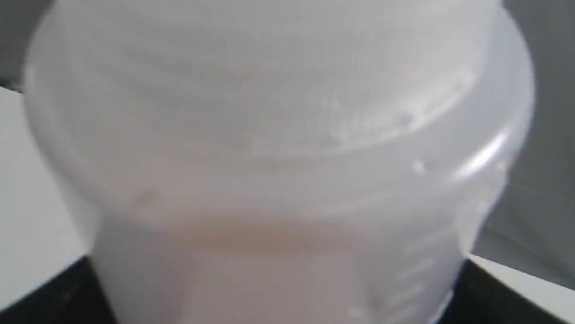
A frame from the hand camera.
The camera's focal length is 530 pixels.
camera-nearest of the spot at x=42, y=280 and the spot at x=38, y=201:
The spot at x=42, y=280.
the spot at x=0, y=267 z-depth:
20 inches.
lens-to-spot at x=45, y=201 distance:
23 inches.
the spot at x=6, y=279 distance to camera:
20 inches.
